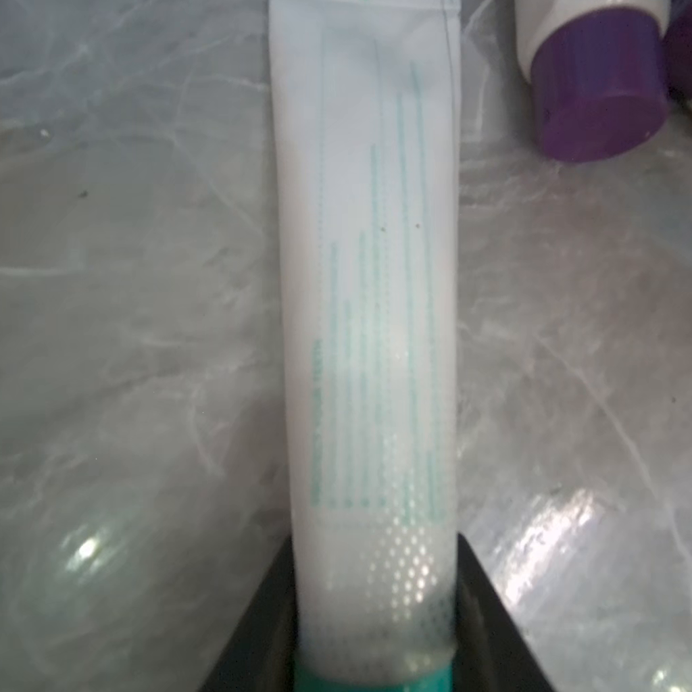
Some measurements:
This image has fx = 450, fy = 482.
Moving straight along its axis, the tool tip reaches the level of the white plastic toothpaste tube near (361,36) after 0.063 m.
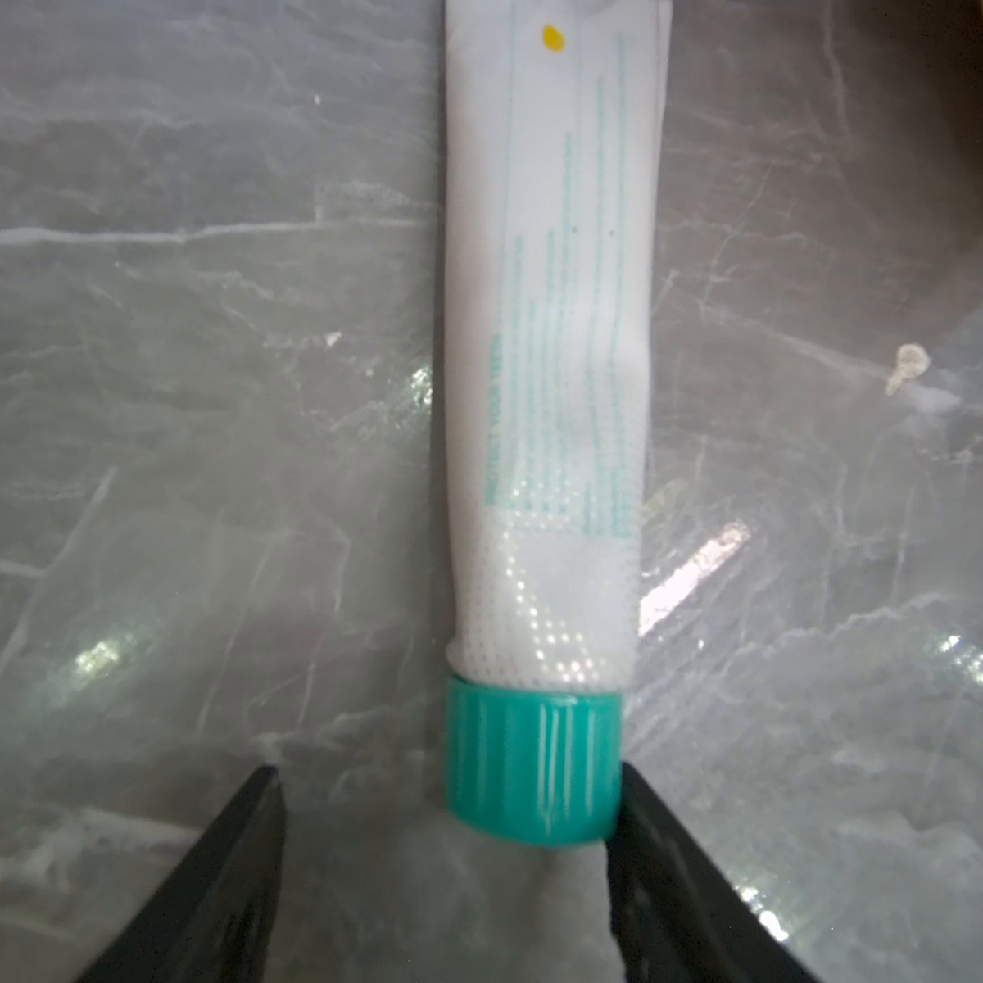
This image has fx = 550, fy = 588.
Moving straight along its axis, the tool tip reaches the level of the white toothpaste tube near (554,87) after 0.064 m.
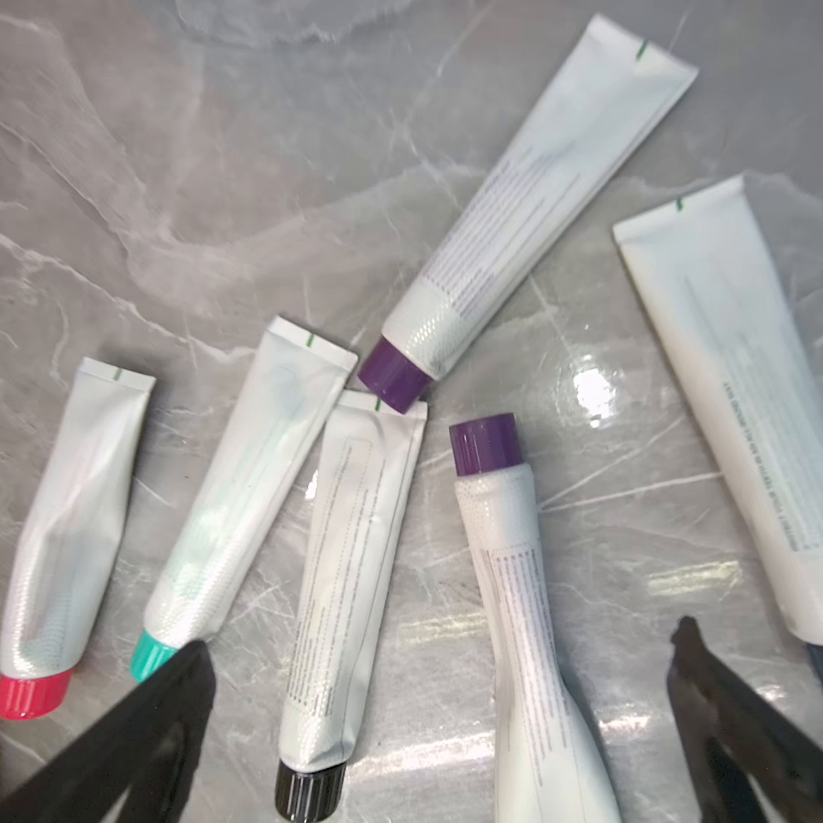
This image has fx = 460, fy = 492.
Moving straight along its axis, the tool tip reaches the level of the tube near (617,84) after 0.161 m.
